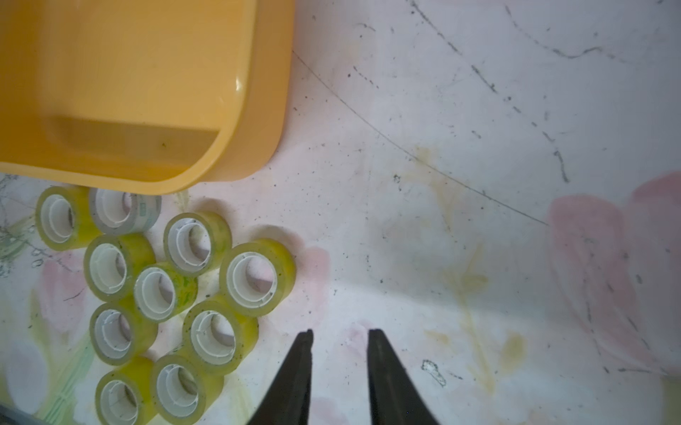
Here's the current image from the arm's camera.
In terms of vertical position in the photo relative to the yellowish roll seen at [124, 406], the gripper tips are further up.
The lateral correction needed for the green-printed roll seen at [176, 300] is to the left.
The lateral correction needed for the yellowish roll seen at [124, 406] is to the left.
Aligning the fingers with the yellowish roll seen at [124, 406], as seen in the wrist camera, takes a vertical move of 13.0cm down.
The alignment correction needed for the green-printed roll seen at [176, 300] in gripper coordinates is 11.5cm left and 4.1cm down.
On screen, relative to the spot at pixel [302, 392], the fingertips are higher.
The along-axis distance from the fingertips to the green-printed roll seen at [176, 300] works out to 6.1cm.
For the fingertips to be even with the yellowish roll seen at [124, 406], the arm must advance 4.1cm.
